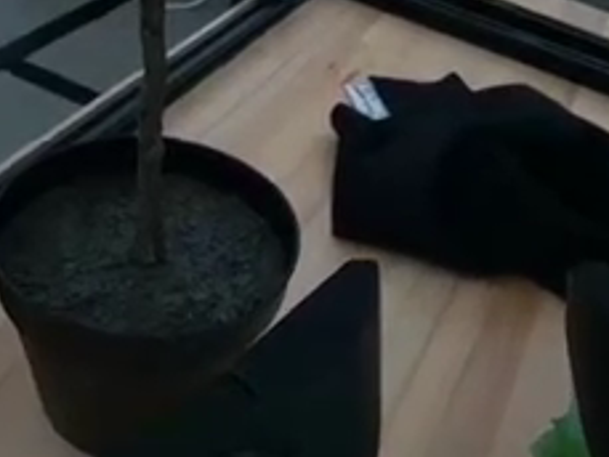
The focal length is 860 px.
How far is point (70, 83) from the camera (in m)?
2.163
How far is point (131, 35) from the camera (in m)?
2.430
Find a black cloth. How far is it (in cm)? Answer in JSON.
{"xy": [490, 187], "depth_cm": 50.5}
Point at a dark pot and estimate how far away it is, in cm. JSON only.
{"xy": [118, 378], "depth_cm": 31.3}
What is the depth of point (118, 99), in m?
0.561
